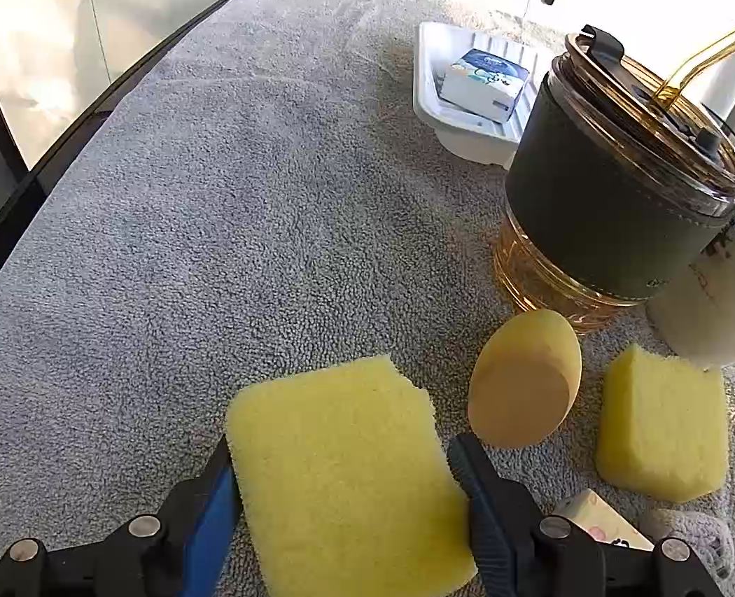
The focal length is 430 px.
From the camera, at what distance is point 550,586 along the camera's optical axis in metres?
0.058

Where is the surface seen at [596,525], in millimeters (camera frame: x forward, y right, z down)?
(112, 76, 72)

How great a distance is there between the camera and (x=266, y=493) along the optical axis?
0.089 m

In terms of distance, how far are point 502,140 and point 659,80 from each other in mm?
93

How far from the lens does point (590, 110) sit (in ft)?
0.365

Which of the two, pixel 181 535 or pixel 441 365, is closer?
pixel 181 535

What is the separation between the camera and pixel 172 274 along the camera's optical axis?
7.02 inches

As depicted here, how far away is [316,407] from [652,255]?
12.1 cm

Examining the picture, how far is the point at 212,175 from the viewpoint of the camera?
218mm

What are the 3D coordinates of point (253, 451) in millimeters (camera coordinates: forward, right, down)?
(94, -27, 35)

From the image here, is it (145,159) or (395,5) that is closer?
(145,159)

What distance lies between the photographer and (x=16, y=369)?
0.142 metres

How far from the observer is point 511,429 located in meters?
0.137

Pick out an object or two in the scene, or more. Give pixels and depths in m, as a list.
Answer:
- flat yellow sponge [344, 488]: 0.092 m
- orange oval sponge [523, 379]: 0.133 m
- white tray [429, 93]: 0.238 m

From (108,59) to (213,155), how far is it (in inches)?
28.47

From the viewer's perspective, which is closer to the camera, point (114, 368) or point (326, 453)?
point (326, 453)

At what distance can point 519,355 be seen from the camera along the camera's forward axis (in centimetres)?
13.4

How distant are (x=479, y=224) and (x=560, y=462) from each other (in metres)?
0.125
